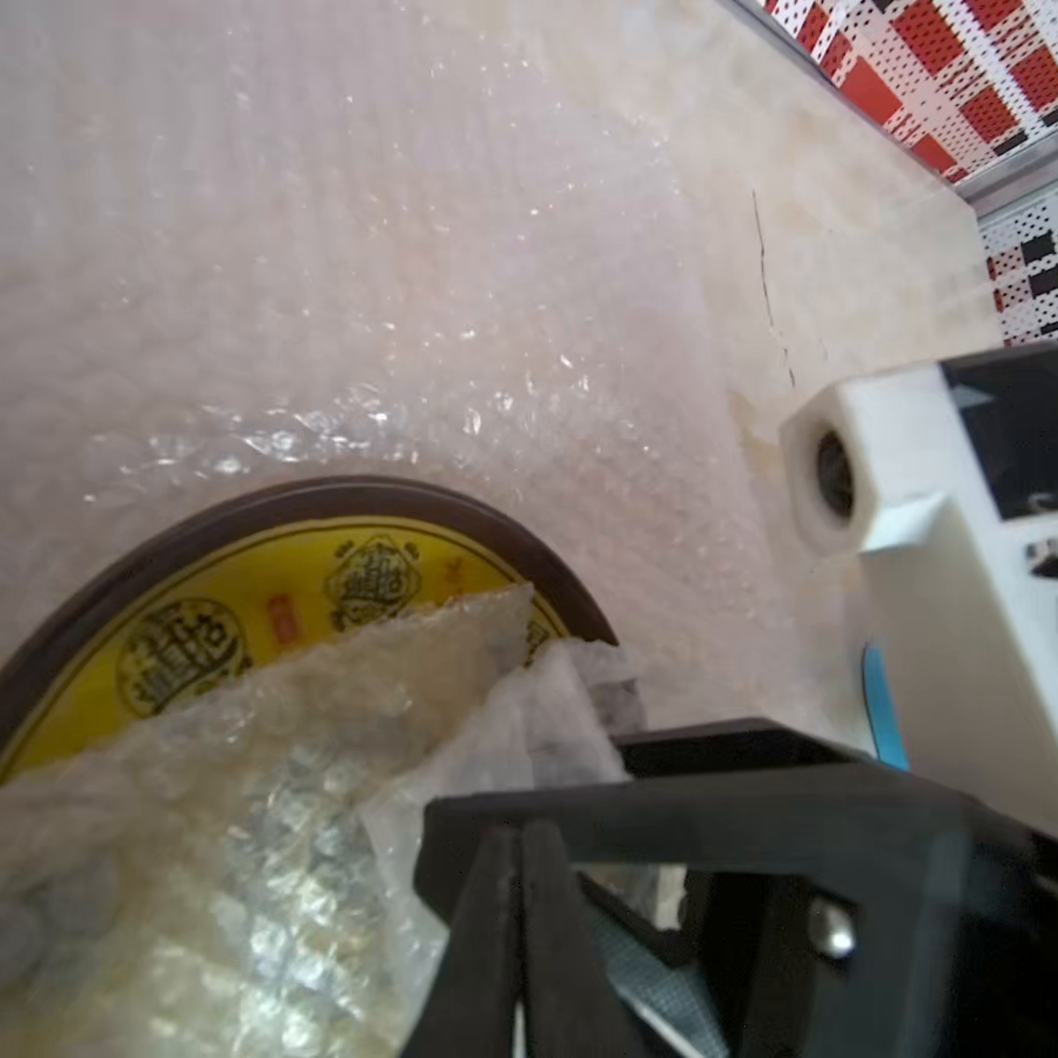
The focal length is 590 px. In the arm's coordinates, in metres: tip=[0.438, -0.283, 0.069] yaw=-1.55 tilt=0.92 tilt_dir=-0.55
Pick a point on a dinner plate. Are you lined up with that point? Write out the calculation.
Dinner plate: at (245, 593)
Spot straight below the gripper: (450, 836)
Gap right in the image ~ -0.035 m
Gap up in the image ~ 0.043 m
Image right, in the arm's axes = (cos(yaw), sin(yaw)) = (cos(-1.55), sin(-1.55)) = (0.021, -1.000)
Image up, in the arm's axes = (-sin(yaw), cos(yaw)) = (1.000, 0.021)
Move = gap right * image right + gap up * image up = -0.035 * (0.021, -1.000) + 0.043 * (1.000, 0.021) = (0.042, 0.036) m
Goal = tip + move = (0.438, -0.283) + (0.042, 0.036) = (0.480, -0.247) m
Length of the move = sqrt(0.042**2 + 0.036**2) = 0.055 m
Lined up (within 0.02 m)? 0.055 >= 0.02, so no
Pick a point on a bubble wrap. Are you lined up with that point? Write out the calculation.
Bubble wrap: at (395, 273)
Spot straight below the gripper: (450, 836)
Gap right in the image ~ -0.005 m
Gap up in the image ~ 0.128 m
Image right, in the arm's axes = (cos(yaw), sin(yaw)) = (cos(-1.55), sin(-1.55)) = (0.021, -1.000)
Image up, in the arm's axes = (-sin(yaw), cos(yaw)) = (1.000, 0.021)
Move = gap right * image right + gap up * image up = -0.005 * (0.021, -1.000) + 0.128 * (1.000, 0.021) = (0.128, 0.008) m
Goal = tip + move = (0.438, -0.283) + (0.128, 0.008) = (0.566, -0.275) m
Length of the move = sqrt(0.128**2 + 0.008**2) = 0.128 m
Lined up (within 0.02 m)? 0.128 >= 0.02, so no
